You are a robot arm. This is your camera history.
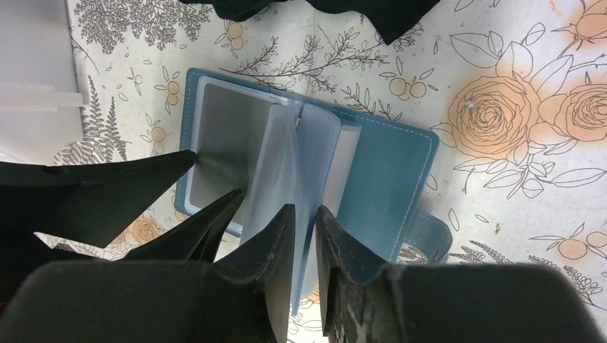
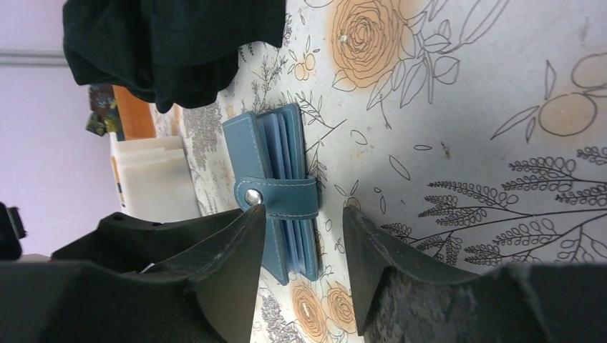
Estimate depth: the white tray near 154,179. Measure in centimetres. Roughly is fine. 36 centimeters
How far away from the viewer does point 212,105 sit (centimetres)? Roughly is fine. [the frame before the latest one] 20 centimeters
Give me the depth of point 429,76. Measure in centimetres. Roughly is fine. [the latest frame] 11 centimeters
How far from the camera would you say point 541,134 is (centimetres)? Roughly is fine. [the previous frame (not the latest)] 15 centimeters
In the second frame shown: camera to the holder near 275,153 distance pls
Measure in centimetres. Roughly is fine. 17 centimeters
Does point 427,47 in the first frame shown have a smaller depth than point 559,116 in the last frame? no
